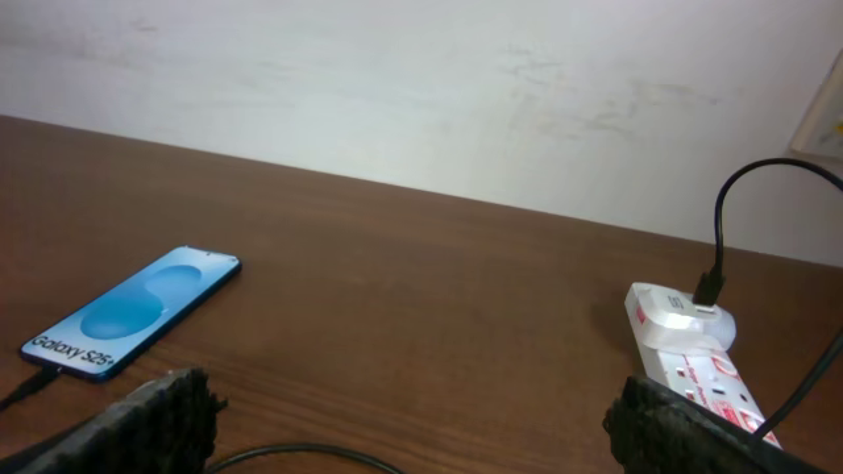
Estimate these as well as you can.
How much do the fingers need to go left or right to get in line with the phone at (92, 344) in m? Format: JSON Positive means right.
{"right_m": -0.23}
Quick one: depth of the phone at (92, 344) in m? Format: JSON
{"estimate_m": 0.30}
